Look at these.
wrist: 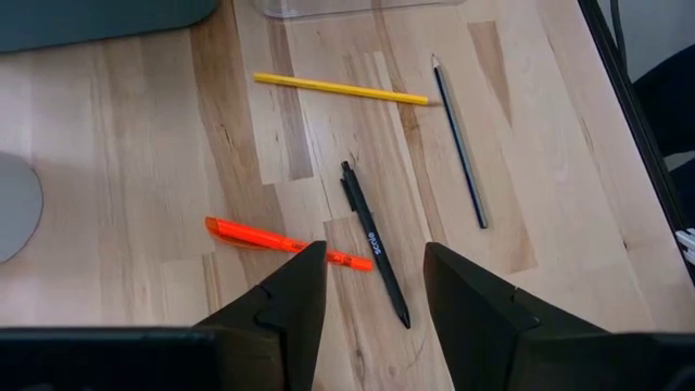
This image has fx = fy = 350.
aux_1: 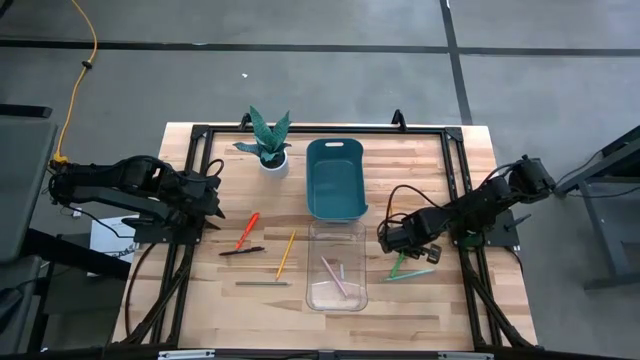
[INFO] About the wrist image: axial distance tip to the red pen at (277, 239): 0.160 m
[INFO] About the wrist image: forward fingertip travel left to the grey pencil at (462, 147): 0.225 m
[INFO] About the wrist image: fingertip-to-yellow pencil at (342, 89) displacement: left 0.018 m, up 0.039 m, forward 0.240 m
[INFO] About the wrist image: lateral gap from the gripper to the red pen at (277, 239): left 0.069 m
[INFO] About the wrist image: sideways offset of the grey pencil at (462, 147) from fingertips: right 0.093 m
